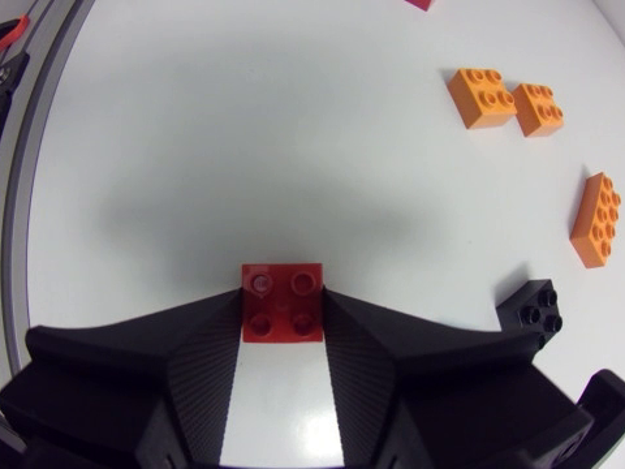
- Range to the black brick at (x=531, y=309) (centimeters)? Use a full sentence.
- The distance between the lens and the black brick at (x=531, y=309) is 11.5 cm.
- What is the distance between the black brick at (x=531, y=309) and pixel (x=288, y=61), measured point to point (centimeters)? Tell me briefly.
- Straight-line distance, the black brick at (x=531, y=309) to pixel (x=288, y=61): 18.7 cm.
- What's the z-distance of pixel (x=93, y=142) from the camera (centimeters)? Use a full sentence.
- The camera depth at pixel (x=93, y=142) is 13.6 cm.
- whether pixel (x=288, y=61) is farther from the viewer than pixel (x=326, y=292)
Reply YES or NO.
- YES
- Can you tell how far pixel (x=259, y=399) is from the camera (centimeters)? Use a full sentence.
- By my estimate, pixel (x=259, y=399) is 12.3 cm from the camera.
